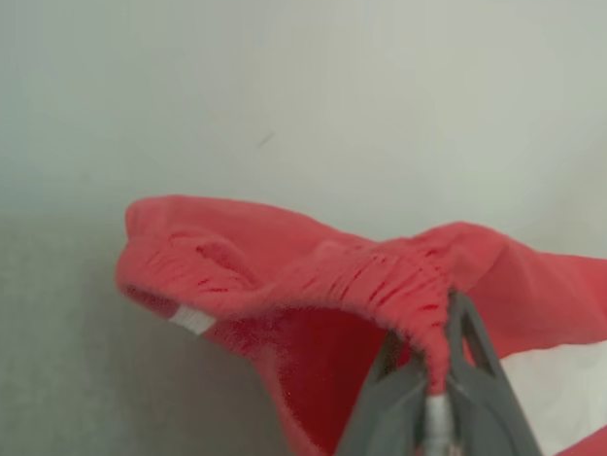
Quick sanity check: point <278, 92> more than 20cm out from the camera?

Yep

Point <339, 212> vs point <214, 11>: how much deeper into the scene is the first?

14.0cm farther.

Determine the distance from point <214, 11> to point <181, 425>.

I get 31.2cm.

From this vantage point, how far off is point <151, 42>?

Close to 37.9cm.

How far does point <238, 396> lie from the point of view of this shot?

That's 17.6cm.

